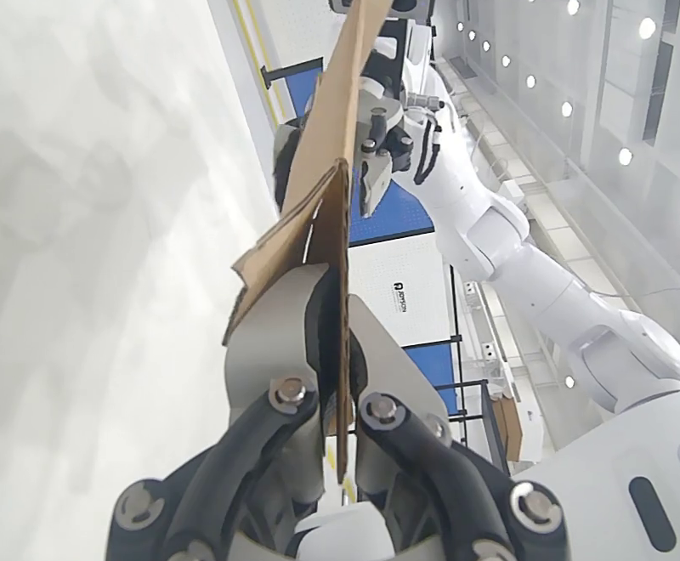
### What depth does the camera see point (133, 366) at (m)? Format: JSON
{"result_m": 0.286}

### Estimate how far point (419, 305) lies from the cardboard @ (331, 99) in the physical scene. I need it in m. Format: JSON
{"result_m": 3.922}

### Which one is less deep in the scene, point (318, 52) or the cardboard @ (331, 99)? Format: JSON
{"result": "cardboard @ (331, 99)"}

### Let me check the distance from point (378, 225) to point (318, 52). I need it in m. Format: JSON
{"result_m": 1.420}

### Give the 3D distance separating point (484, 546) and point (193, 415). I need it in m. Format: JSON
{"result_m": 0.343}

